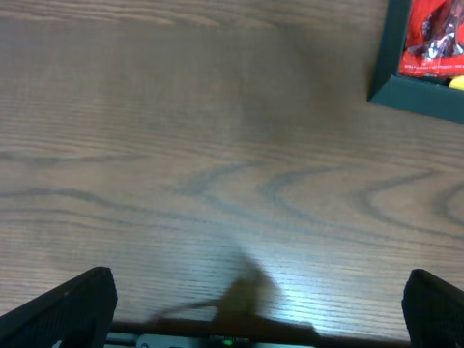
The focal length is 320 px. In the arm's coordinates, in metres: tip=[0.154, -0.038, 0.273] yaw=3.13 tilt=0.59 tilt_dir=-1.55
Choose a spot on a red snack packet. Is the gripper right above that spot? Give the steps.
Red snack packet: at (446, 20)
Spot straight below the gripper: (259, 234)
Offset right in the image: about 0.198 m
Offset up in the image: about 0.231 m
Image right, in the arm's axes = (cos(yaw), sin(yaw)) = (cos(3.13), sin(3.13)) = (-1.000, 0.012)
Image up, in the arm's axes = (-sin(yaw), cos(yaw)) = (-0.012, -1.000)
Move = offset right * image right + offset up * image up = 0.198 * (-1.000, 0.012) + 0.231 * (-0.012, -1.000) = (-0.201, -0.229) m
Target = tip + move = (0.154, -0.038) + (-0.201, -0.229) = (-0.047, -0.267) m
Length of the move = sqrt((-0.201)^2 + (-0.229)^2) = 0.305 m
Lined up (within 0.02 m)? 0.305 >= 0.02, so no
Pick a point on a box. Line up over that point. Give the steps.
Box: at (422, 96)
Spot straight below the gripper: (259, 234)
Offset right in the image: about 0.176 m
Offset up in the image: about 0.152 m
Image right, in the arm's axes = (cos(yaw), sin(yaw)) = (cos(3.13), sin(3.13)) = (-1.000, 0.012)
Image up, in the arm's axes = (-sin(yaw), cos(yaw)) = (-0.012, -1.000)
Move = offset right * image right + offset up * image up = 0.176 * (-1.000, 0.012) + 0.152 * (-0.012, -1.000) = (-0.178, -0.150) m
Target = tip + move = (0.154, -0.038) + (-0.178, -0.150) = (-0.024, -0.188) m
Length of the move = sqrt((-0.178)^2 + (-0.150)^2) = 0.233 m
Already lined up (within 0.02 m)? 0.233 >= 0.02, so no
